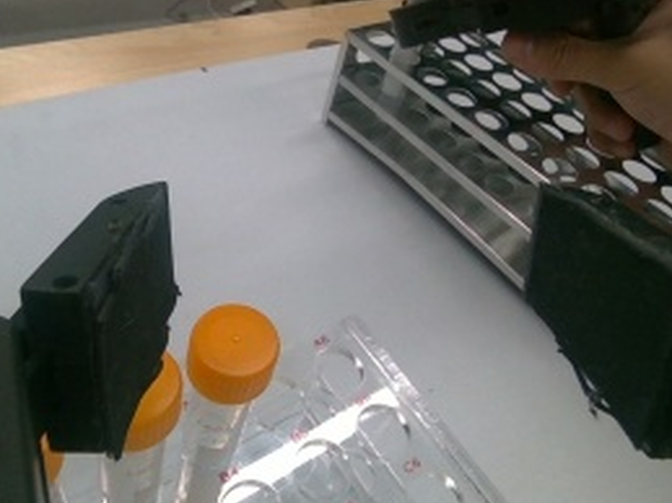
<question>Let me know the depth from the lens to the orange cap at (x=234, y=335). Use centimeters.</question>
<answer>The camera is separated from the orange cap at (x=234, y=335) by 13.1 cm.</answer>
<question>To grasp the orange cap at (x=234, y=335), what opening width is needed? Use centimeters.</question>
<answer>To fit around the orange cap at (x=234, y=335), the fingers should spread 2.0 cm.</answer>
